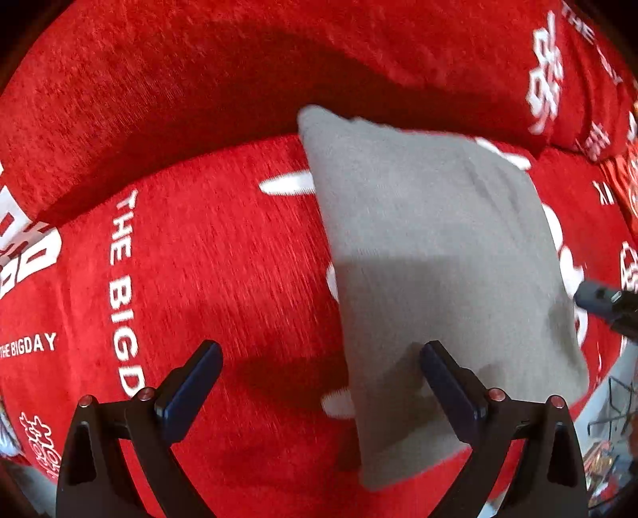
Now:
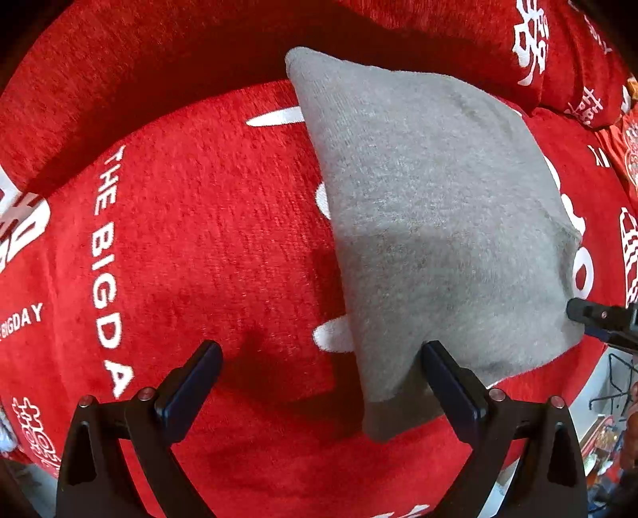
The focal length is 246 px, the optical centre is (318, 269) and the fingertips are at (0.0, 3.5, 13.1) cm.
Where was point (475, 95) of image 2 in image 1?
[487, 161]
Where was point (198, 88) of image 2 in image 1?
[210, 141]
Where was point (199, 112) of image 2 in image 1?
[212, 167]
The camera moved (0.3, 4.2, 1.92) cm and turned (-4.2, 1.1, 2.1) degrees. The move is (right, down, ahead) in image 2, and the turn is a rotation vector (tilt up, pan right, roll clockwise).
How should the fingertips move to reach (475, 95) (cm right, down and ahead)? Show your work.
In image 1: (487, 161)
Lens distortion: too large to triangulate
Depth ≈ 15.6 cm
Right of the camera ≈ 15.4 cm
Down from the camera ≈ -17.0 cm
From the fingertips = (right, down, depth) - fingertips = (15.4, -17.0, 15.6) - (0.0, 3.5, 13.1) = (15.4, -20.5, 2.5) cm
Would closing now pinch that exact spot? no
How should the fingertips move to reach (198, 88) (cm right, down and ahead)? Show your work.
In image 1: (210, 141)
Lens distortion: too large to triangulate
Depth ≈ 17.5 cm
Right of the camera ≈ -12.0 cm
Down from the camera ≈ -18.2 cm
From the fingertips = (right, down, depth) - fingertips = (-12.0, -18.2, 17.5) - (0.0, 3.5, 13.1) = (-12.0, -21.7, 4.4) cm
Would closing now pinch that exact spot? no
